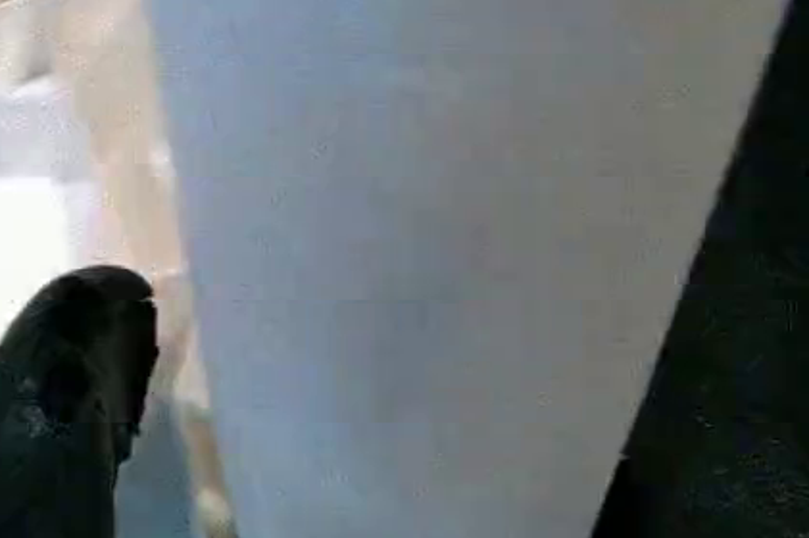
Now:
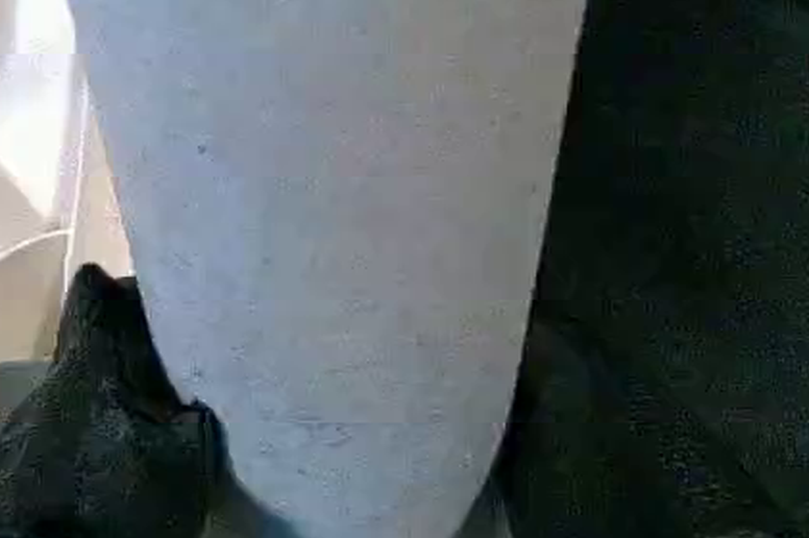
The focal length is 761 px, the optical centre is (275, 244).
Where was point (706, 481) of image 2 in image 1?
on the gripper
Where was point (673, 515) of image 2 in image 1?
on the gripper
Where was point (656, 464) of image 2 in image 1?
on the gripper
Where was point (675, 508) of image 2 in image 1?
on the gripper
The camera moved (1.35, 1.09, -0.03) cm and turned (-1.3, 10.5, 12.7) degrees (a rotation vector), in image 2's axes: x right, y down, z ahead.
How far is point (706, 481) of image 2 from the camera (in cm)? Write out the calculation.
In image 1: it moves with the camera, so can't triangulate
Depth by eye ≈ 6.1 cm
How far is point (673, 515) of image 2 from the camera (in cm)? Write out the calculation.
In image 1: it moves with the camera, so can't triangulate
Depth by eye ≈ 6.0 cm
